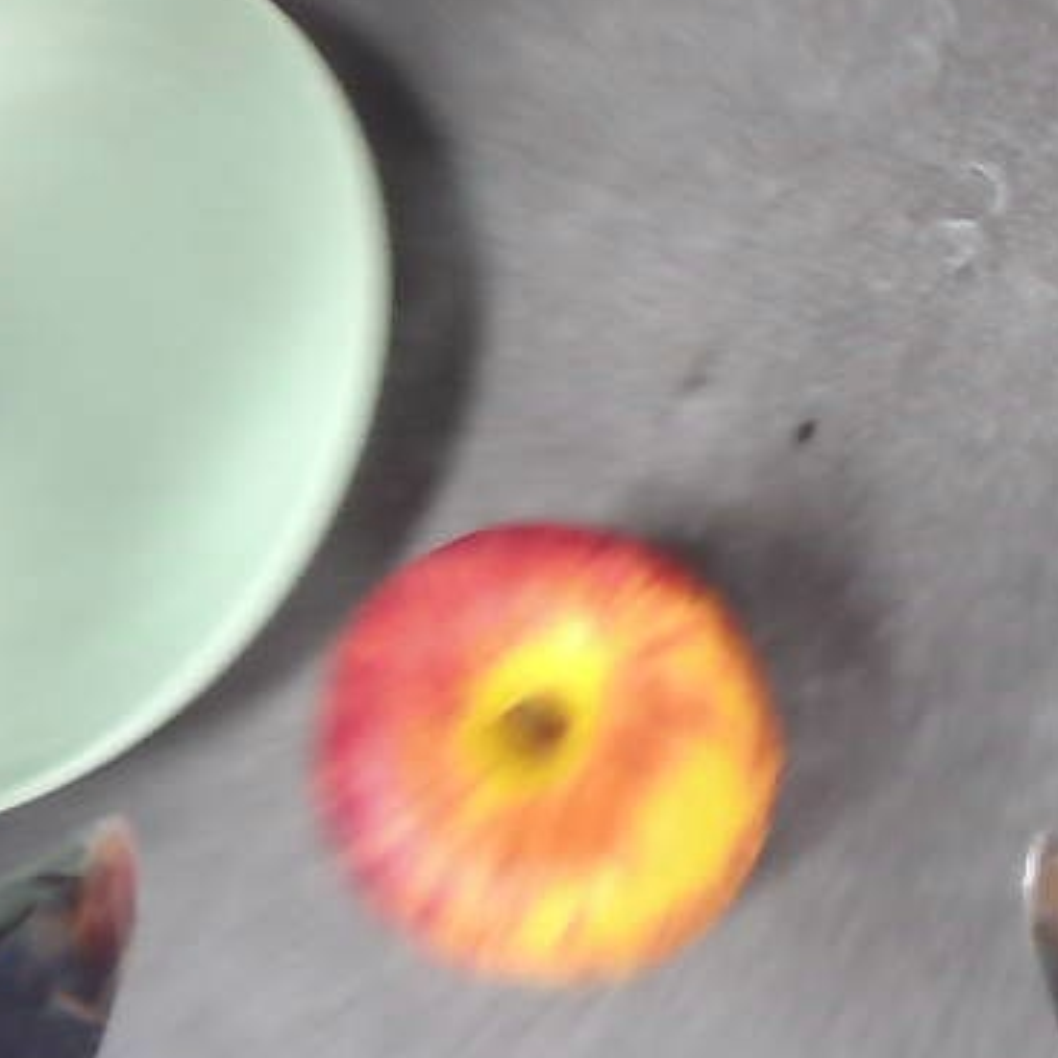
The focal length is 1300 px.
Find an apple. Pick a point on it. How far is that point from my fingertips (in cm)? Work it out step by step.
Where the fingertips would meet: pixel (589, 869), depth ~ 13.4 cm
Apple: pixel (552, 750), depth ~ 18.3 cm
Forward = object depth - fingertip depth = 18.3 - 13.4 = 4.9 cm
Right of the fingertips ~ -0.5 cm
Down from the fingertips ~ -0.7 cm
Distance = sqrt(forward**2 + right**2 + down**2) = sqrt(4.9**2 + (-0.5)**2 + (-0.7)**2) = 5.0 cm
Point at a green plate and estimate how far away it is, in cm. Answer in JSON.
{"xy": [21, 249], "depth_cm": 29.4}
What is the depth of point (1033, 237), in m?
0.25
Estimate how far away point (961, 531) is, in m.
0.24
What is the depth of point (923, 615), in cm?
23.7
